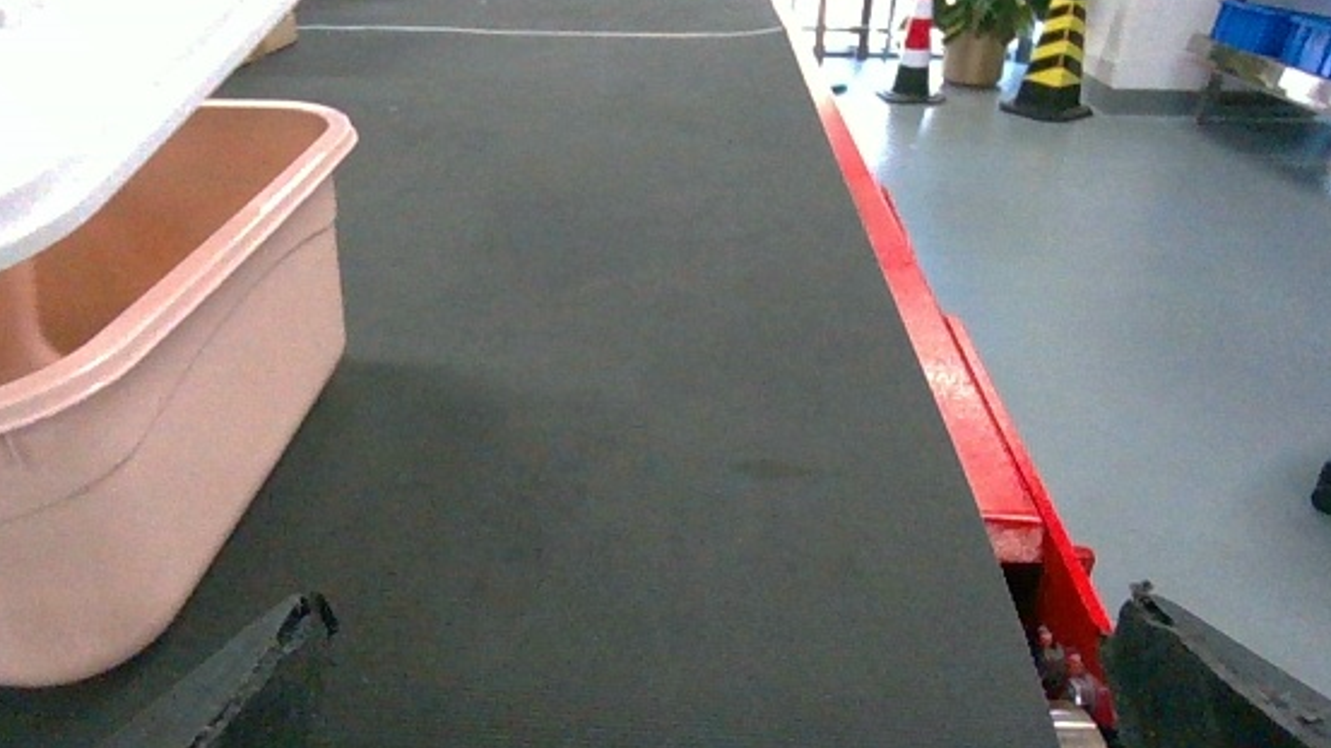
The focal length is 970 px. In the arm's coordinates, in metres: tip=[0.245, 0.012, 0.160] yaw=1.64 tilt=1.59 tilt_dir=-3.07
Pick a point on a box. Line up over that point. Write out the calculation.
Box: at (56, 455)
Spot straight below the gripper: below the picture
Error right in the picture ≈ -0.189 m
Error up in the picture ≈ 0.170 m
Picture right, in the arm's axes = (cos(yaw), sin(yaw)) = (cos(1.64), sin(1.64)) = (-0.069, 0.998)
Picture up, in the arm's axes = (-sin(yaw), cos(yaw)) = (-0.998, -0.069)
Move = error right * picture right + error up * picture up = -0.189 * (-0.069, 0.998) + 0.170 * (-0.998, -0.069) = (-0.157, -0.200) m
New position = tip + move = (0.245, 0.012) + (-0.157, -0.200) = (0.088, -0.188) m
Length of the move = sqrt((-0.157)^2 + (-0.200)^2) = 0.254 m
Lined up before the move (within 0.02 m)? 0.254 >= 0.02, so no
